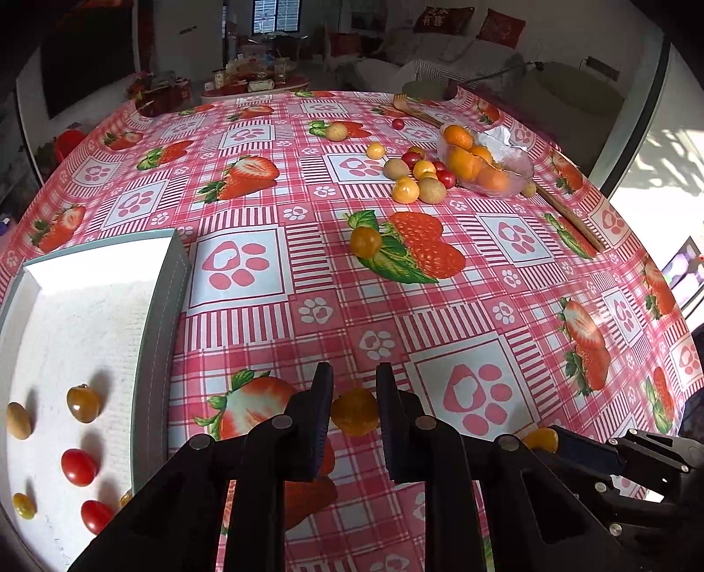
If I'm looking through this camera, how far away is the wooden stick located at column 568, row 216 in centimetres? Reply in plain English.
The wooden stick located at column 568, row 216 sits about 27.8 cm away.
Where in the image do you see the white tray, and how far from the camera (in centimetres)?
column 163, row 308, 11.9 cm
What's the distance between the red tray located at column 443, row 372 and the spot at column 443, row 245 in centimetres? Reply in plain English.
I can't see the red tray here.
